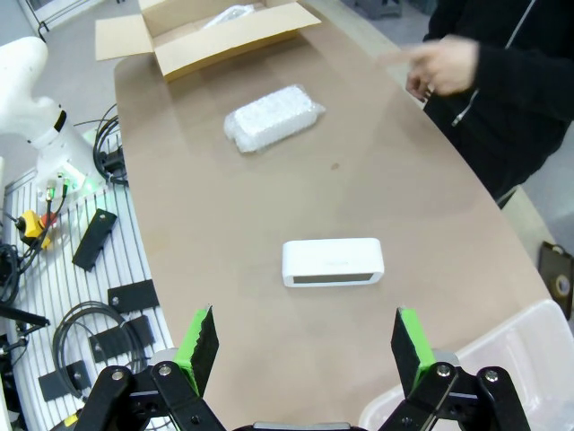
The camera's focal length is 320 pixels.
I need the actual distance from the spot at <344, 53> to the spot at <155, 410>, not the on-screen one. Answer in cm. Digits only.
79.3
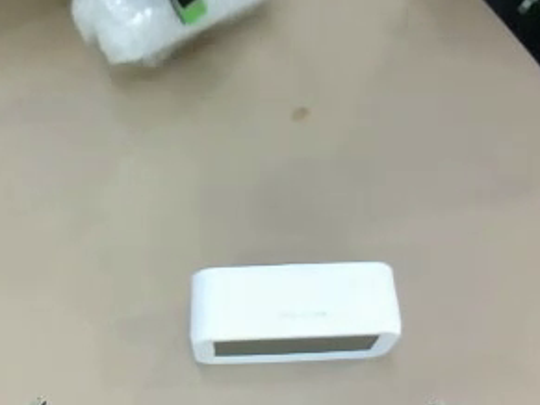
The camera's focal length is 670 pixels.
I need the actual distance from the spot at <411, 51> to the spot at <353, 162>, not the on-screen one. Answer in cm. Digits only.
13.9
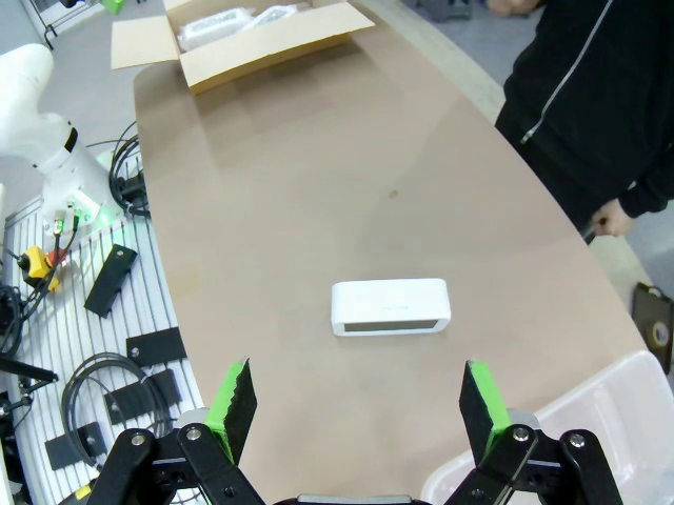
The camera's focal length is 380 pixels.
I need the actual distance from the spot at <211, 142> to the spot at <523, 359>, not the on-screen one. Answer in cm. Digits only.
60.3
